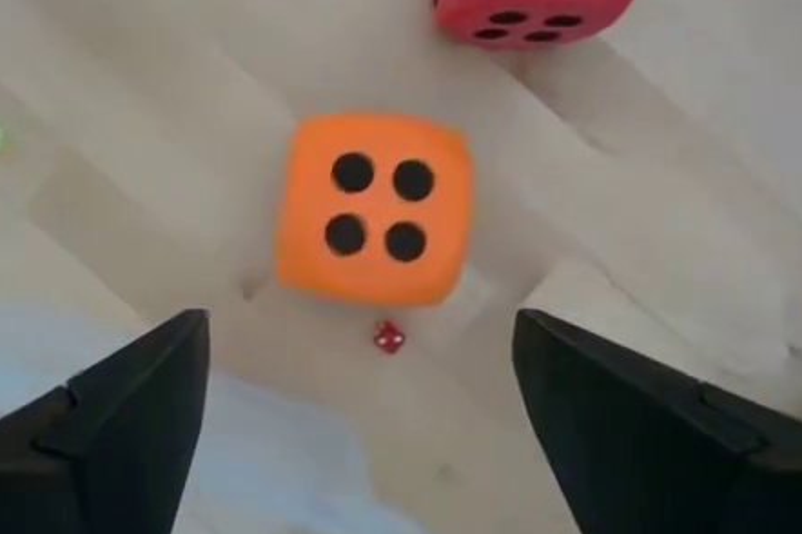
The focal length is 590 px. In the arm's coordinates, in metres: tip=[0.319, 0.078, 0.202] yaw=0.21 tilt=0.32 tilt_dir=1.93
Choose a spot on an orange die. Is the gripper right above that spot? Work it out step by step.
Orange die: pixel (378, 198)
Where the gripper would land: (356, 264)
Error right in the image ≈ 0.009 m
Error up in the image ≈ 0.027 m
Image right, in the arm's axes = (cos(yaw), sin(yaw)) = (cos(0.21), sin(0.21)) = (0.978, 0.208)
Image up, in the arm's axes = (-sin(yaw), cos(yaw)) = (-0.208, 0.978)
Move = error right · image right + error up · image up = 0.009 · (0.978, 0.208) + 0.027 · (-0.208, 0.978) = (0.003, 0.028) m
Target = tip + move = (0.319, 0.078) + (0.003, 0.028) = (0.322, 0.106) m
Length of the move = √(0.003² + 0.028²) = 0.028 m
Lined up (within 0.02 m)? 0.028 ≥ 0.02, so no
